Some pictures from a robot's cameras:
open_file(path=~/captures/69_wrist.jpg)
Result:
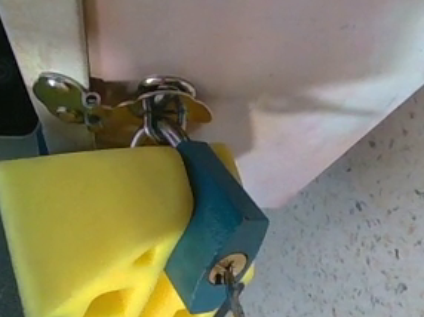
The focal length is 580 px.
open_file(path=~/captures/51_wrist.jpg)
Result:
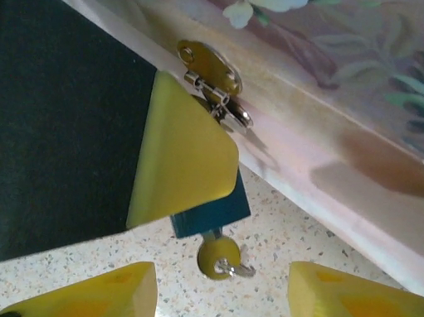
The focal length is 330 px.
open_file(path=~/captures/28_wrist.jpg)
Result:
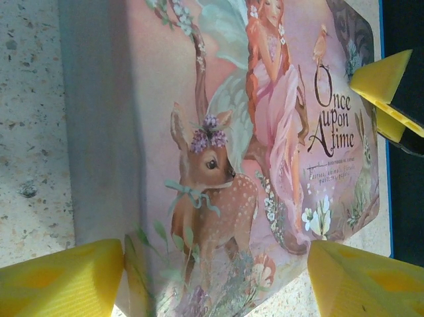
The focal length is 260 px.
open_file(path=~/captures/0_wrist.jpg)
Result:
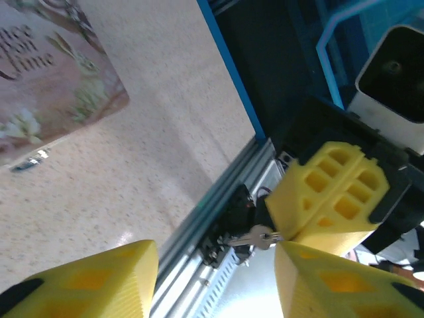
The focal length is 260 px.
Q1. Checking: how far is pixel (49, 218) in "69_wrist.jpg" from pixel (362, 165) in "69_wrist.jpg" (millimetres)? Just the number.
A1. 144

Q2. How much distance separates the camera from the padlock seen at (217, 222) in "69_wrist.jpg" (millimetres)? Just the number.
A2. 105

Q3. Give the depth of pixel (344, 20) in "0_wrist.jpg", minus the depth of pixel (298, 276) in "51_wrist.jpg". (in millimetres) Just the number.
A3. 453

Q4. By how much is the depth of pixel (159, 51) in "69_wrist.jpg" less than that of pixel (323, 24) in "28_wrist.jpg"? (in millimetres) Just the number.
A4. 59

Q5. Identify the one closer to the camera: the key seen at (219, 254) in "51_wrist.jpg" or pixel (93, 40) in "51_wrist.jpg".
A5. pixel (93, 40) in "51_wrist.jpg"

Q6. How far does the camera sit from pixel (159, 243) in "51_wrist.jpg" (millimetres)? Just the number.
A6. 208

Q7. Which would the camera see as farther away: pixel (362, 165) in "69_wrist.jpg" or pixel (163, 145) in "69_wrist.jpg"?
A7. pixel (362, 165) in "69_wrist.jpg"

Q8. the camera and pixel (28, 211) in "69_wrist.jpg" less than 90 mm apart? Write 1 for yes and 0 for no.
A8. 0

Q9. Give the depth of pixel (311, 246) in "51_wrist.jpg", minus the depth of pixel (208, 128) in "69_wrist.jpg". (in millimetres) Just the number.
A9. 32

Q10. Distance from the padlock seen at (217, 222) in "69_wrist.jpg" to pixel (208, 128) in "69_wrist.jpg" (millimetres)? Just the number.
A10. 43

